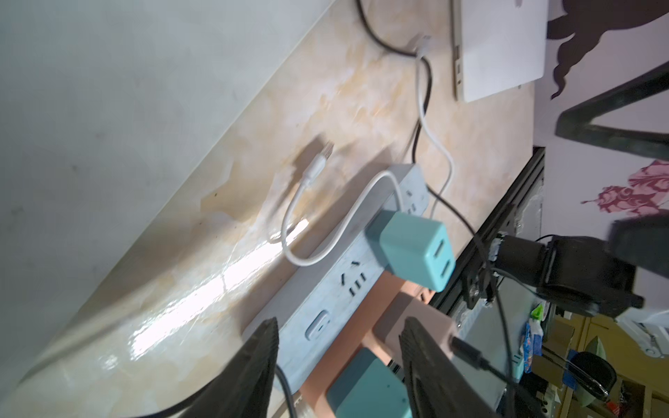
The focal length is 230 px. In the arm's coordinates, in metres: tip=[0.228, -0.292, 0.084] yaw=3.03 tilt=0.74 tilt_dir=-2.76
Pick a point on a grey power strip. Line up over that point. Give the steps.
Grey power strip: pixel (317, 301)
Where the gripper would land: (267, 275)
Gap right in the image ≈ 0.021 m
Gap up in the image ≈ -0.013 m
Image right, in the arm's axes = (cos(yaw), sin(yaw)) = (cos(3.03), sin(3.03)) = (-0.994, 0.111)
Image up, in the arm's axes = (-sin(yaw), cos(yaw)) = (-0.111, -0.994)
Move = gap right · image right + gap up · image up = 0.021 · (-0.994, 0.111) + (-0.013) · (-0.111, -0.994) = (-0.019, 0.015) m
Target = tip + move = (0.228, -0.292) + (-0.019, 0.015) = (0.209, -0.277) m
Length of the move = √((-0.019)² + 0.015²) = 0.024 m
Lined up before moving (within 0.02 m)? 0.024 ≥ 0.02, so no
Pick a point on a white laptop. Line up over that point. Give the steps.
White laptop: pixel (498, 28)
Where the gripper would land: (267, 275)
Gap right in the image ≈ 0.298 m
Gap up in the image ≈ 0.220 m
Image right, in the arm's axes = (cos(yaw), sin(yaw)) = (cos(3.03), sin(3.03)) = (-0.994, 0.111)
Image up, in the arm's axes = (-sin(yaw), cos(yaw)) = (-0.111, -0.994)
Move = gap right · image right + gap up · image up = 0.298 · (-0.994, 0.111) + 0.220 · (-0.111, -0.994) = (-0.321, -0.186) m
Target = tip + move = (0.228, -0.292) + (-0.321, -0.186) = (-0.093, -0.478) m
Length of the move = √((-0.321)² + (-0.186)²) = 0.371 m
Lined up before moving (within 0.02 m)? 0.371 ≥ 0.02, so no
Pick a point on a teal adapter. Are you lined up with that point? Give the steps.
Teal adapter: pixel (409, 242)
Where the gripper would land: (267, 275)
Gap right in the image ≈ 0.065 m
Gap up in the image ≈ 0.020 m
Image right, in the arm's axes = (cos(yaw), sin(yaw)) = (cos(3.03), sin(3.03)) = (-0.994, 0.111)
Image up, in the arm's axes = (-sin(yaw), cos(yaw)) = (-0.111, -0.994)
Move = gap right · image right + gap up · image up = 0.065 · (-0.994, 0.111) + 0.020 · (-0.111, -0.994) = (-0.067, -0.013) m
Target = tip + move = (0.228, -0.292) + (-0.067, -0.013) = (0.161, -0.305) m
Length of the move = √((-0.067)² + (-0.013)²) = 0.068 m
Lined up (within 0.02 m)? 0.068 ≥ 0.02, so no
